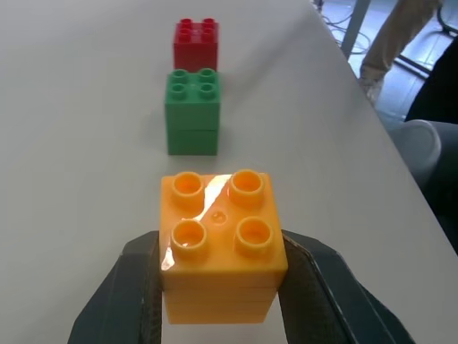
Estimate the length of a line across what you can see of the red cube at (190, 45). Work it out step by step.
Real size ≈ 3.0 cm
Endpoints: (173, 45), (217, 45)
Apparent size = 217 - 173 = 44 px
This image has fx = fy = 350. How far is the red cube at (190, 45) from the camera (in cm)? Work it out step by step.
Depth = focal length × real size / apparent size = 350 × 3.0 / 44 = 23.9 cm
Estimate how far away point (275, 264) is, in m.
0.08
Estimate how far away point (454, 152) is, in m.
0.34
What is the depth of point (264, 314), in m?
0.10
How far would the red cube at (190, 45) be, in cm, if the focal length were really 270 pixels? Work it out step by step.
Depth = focal length × real size / apparent size = 270 × 3.0 / 44 = 18.4 cm
